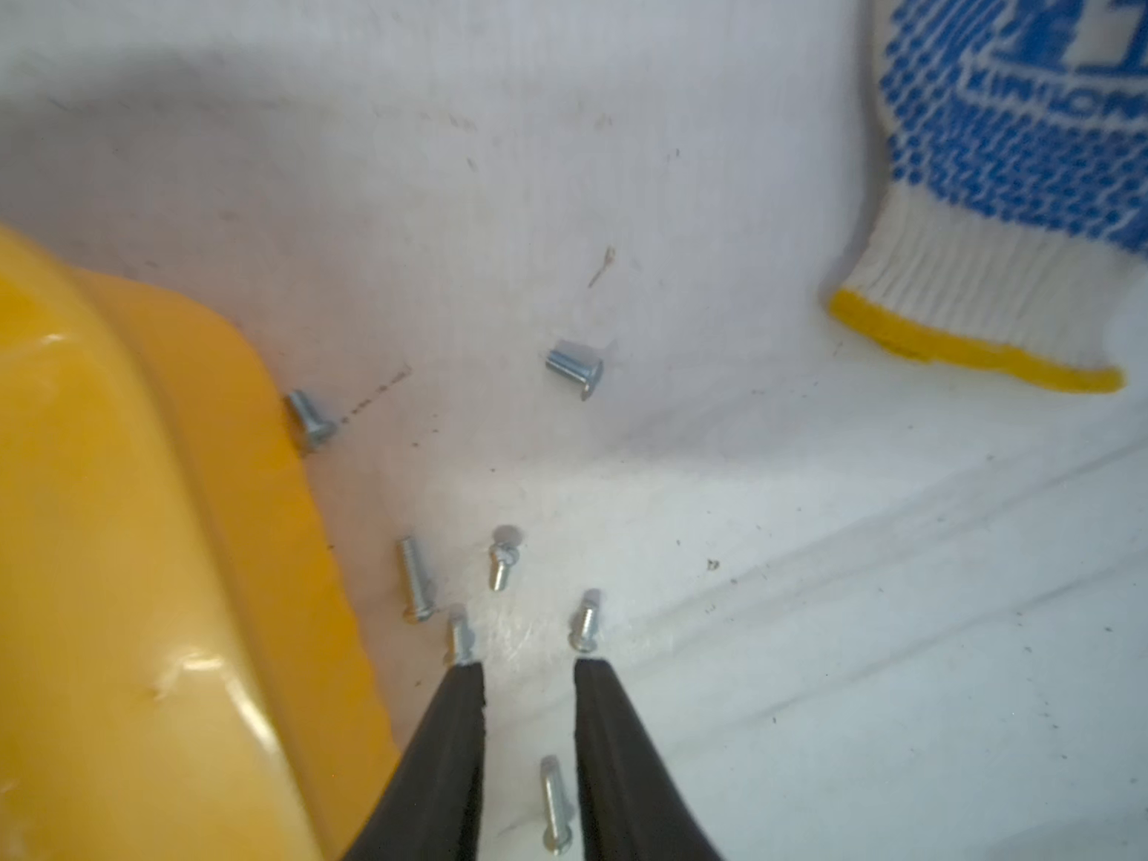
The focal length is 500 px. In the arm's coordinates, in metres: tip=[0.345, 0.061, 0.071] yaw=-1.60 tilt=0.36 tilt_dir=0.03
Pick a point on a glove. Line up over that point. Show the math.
Glove: pixel (1065, 83)
Going straight down, the gripper lands at: (532, 561)
Offset right in the image ≈ 0.133 m
Offset up in the image ≈ 0.124 m
Image right, in the arm's axes = (cos(yaw), sin(yaw)) = (cos(-1.60), sin(-1.60)) = (-0.029, -1.000)
Image up, in the arm's axes = (-sin(yaw), cos(yaw)) = (1.000, -0.029)
Move = offset right × image right + offset up × image up = 0.133 × (-0.029, -1.000) + 0.124 × (1.000, -0.029) = (0.120, -0.137) m
Target = tip + move = (0.345, 0.061) + (0.120, -0.137) = (0.465, -0.076) m
Distance to move = √(0.120² + (-0.137)²) = 0.182 m
Lined up before the move (within 0.02 m)? 0.182 ≥ 0.02, so no
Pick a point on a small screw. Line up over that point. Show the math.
Small screw: pixel (412, 568)
Going straight down, the gripper lands at: (532, 561)
Offset right in the image ≈ -0.037 m
Offset up in the image ≈ -0.002 m
Image right, in the arm's axes = (cos(yaw), sin(yaw)) = (cos(-1.60), sin(-1.60)) = (-0.029, -1.000)
Image up, in the arm's axes = (-sin(yaw), cos(yaw)) = (1.000, -0.029)
Move = offset right × image right + offset up × image up = -0.037 × (-0.029, -1.000) + (-0.002) × (1.000, -0.029) = (-0.001, 0.037) m
Target = tip + move = (0.345, 0.061) + (-0.001, 0.037) = (0.344, 0.098) m
Distance to move = √((-0.001)² + 0.037²) = 0.037 m
Lined up before the move (within 0.02 m)? 0.037 ≥ 0.02, so no
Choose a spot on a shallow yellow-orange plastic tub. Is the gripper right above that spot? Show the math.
Shallow yellow-orange plastic tub: pixel (100, 683)
Going straight down, the gripper lands at: (532, 561)
Offset right in the image ≈ -0.140 m
Offset up in the image ≈ -0.040 m
Image right, in the arm's axes = (cos(yaw), sin(yaw)) = (cos(-1.60), sin(-1.60)) = (-0.029, -1.000)
Image up, in the arm's axes = (-sin(yaw), cos(yaw)) = (1.000, -0.029)
Move = offset right × image right + offset up × image up = -0.140 × (-0.029, -1.000) + (-0.040) × (1.000, -0.029) = (-0.036, 0.141) m
Target = tip + move = (0.345, 0.061) + (-0.036, 0.141) = (0.309, 0.202) m
Distance to move = √((-0.036)² + 0.141²) = 0.146 m
Lined up (within 0.02 m)? 0.146 ≥ 0.02, so no
